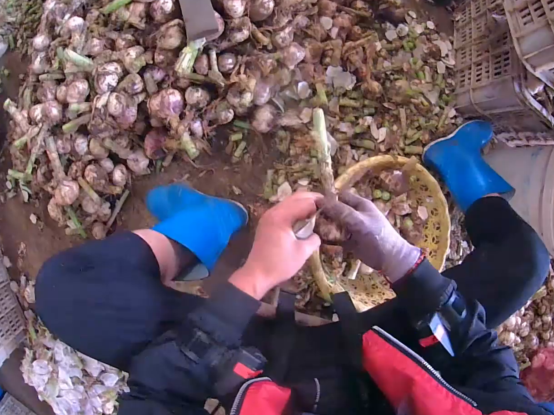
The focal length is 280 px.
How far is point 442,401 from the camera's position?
161 mm

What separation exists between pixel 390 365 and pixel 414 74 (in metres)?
0.683

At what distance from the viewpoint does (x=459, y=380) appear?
0.729 feet

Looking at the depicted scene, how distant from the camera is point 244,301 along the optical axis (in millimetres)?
296

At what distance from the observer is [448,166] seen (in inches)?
21.87

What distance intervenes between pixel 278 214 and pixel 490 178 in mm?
494

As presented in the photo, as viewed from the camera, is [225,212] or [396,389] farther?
[225,212]

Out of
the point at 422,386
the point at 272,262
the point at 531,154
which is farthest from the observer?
the point at 531,154

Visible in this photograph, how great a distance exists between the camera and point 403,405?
184mm

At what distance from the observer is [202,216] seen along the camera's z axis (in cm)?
48.8

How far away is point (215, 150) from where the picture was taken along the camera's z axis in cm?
60.8

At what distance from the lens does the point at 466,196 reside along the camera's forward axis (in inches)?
19.28

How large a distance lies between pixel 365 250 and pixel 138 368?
12.10 inches

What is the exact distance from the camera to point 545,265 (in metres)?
0.283

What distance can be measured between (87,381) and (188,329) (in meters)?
0.668

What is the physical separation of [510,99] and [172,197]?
789 millimetres

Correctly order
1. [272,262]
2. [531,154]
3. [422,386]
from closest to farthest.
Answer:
[422,386] → [272,262] → [531,154]

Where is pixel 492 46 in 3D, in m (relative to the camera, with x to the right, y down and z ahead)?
(0.518, -0.401, 0.444)

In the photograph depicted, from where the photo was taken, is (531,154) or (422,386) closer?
(422,386)

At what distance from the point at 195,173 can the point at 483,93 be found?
71.9 centimetres

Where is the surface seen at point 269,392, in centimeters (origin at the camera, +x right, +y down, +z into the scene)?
(-1.0, 15.7, 20.0)

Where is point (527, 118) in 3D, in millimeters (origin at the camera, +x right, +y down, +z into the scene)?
(628, -229, 466)

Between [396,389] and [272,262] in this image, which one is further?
[272,262]
